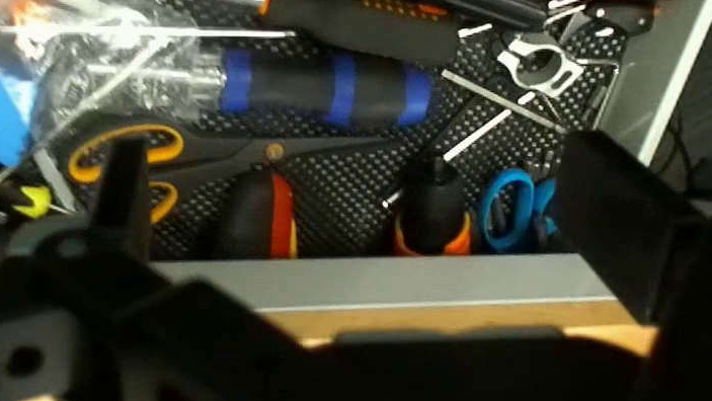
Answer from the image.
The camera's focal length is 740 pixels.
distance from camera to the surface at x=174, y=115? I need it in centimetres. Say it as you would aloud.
Forty-four centimetres.

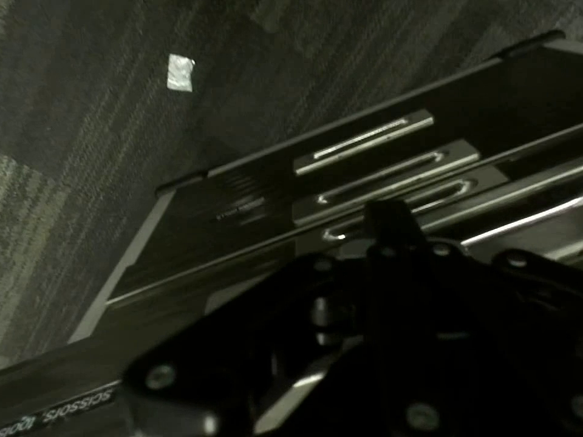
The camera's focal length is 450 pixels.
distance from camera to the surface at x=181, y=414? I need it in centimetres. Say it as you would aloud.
Eight centimetres.

